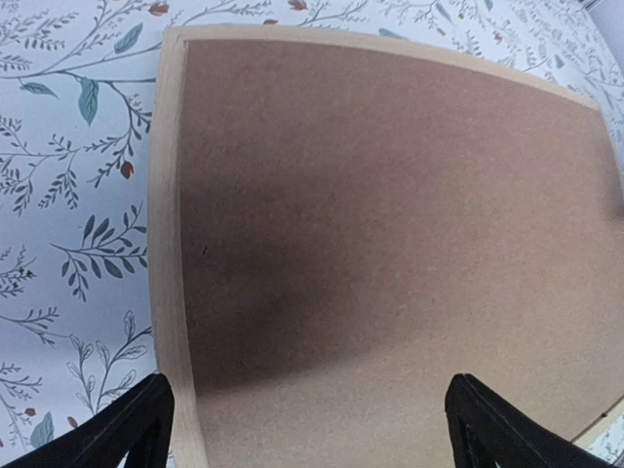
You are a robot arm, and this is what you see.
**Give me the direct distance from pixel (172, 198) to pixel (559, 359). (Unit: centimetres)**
28.7

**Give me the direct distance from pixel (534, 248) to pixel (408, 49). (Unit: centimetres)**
17.4

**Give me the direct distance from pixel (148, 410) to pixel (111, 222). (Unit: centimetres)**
12.0

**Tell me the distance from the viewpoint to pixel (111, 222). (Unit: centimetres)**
16.2

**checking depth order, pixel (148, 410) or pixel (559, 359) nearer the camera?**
pixel (148, 410)

